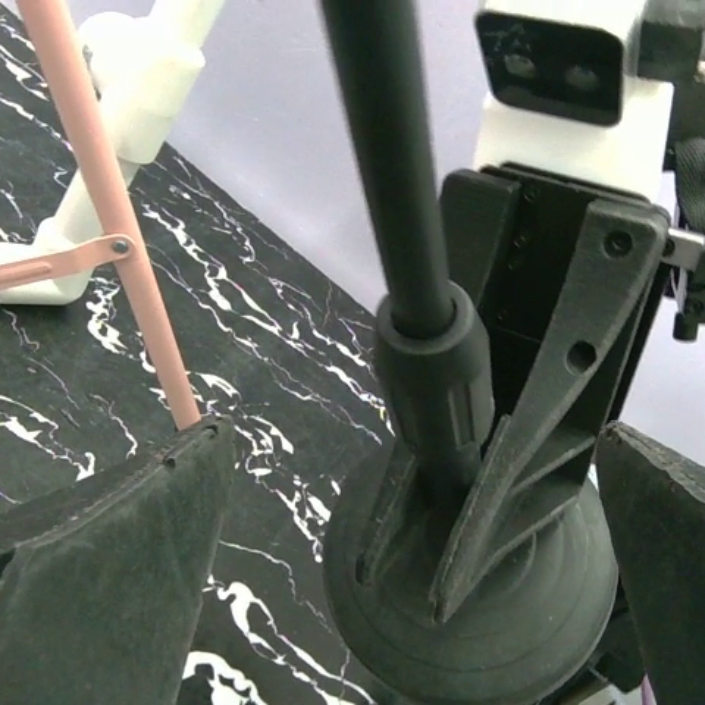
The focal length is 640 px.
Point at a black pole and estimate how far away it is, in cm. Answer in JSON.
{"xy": [389, 72], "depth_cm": 7.6}
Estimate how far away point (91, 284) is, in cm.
41.1
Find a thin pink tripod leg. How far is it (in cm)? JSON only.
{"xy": [94, 138], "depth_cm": 21.7}
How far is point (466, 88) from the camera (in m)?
0.541
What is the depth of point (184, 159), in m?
0.598
